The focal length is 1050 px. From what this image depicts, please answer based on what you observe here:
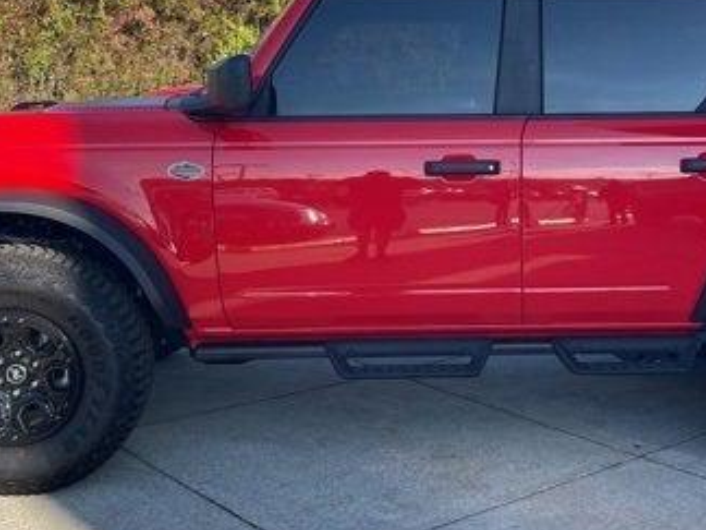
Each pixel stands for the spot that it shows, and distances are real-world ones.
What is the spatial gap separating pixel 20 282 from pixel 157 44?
9410mm

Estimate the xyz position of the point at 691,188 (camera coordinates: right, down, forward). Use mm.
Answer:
(1217, -273, 3672)

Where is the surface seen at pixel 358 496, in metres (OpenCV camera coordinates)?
(0.02, 0.82, 3.77)

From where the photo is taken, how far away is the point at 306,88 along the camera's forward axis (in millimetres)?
3790

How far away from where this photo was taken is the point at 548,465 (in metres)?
4.01

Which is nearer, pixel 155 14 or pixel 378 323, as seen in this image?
pixel 378 323

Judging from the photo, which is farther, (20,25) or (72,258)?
(20,25)

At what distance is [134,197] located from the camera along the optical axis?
3.77m

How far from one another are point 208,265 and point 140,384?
496mm

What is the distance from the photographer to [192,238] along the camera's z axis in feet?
12.4

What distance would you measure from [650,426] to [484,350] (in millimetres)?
1019

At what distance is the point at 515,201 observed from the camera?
12.1 ft

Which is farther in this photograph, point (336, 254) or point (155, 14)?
point (155, 14)

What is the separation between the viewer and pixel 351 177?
12.1ft

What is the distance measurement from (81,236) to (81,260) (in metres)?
0.11

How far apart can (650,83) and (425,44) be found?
2.76 ft

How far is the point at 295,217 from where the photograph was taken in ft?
12.2

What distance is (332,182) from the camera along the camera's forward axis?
3700 millimetres

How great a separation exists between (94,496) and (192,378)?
142cm

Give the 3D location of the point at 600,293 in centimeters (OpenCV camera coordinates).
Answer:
(91, 10, 380)

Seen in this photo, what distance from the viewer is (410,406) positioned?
4.72 m
